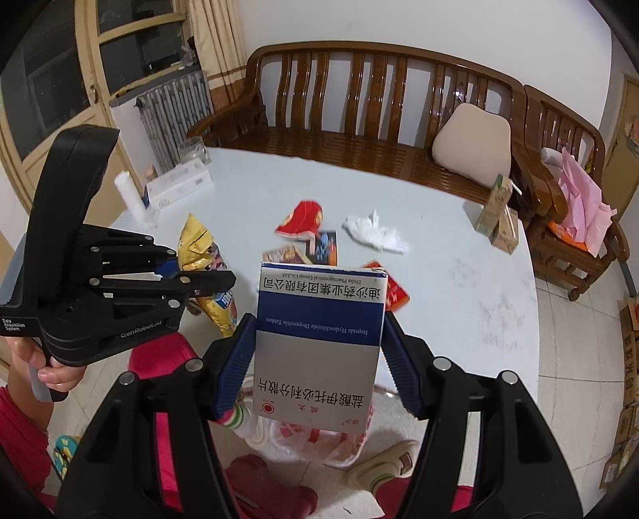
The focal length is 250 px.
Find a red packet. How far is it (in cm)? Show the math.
Pixel: (302, 224)
Opposite edges: (290, 238), (320, 206)
Apparent span = √((320 − 290)² + (238 − 206)²) = 44 px
Real span ≈ 8.4 cm
Distance = focal length × real span / apparent span = 250 × 8.4 / 44 = 47.7 cm
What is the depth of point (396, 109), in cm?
112.8
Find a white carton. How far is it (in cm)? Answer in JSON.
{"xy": [320, 317], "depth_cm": 10.8}
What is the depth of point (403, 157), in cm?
114.9
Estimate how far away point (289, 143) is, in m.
1.301
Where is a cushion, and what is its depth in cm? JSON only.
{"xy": [471, 145], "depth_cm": 92.8}
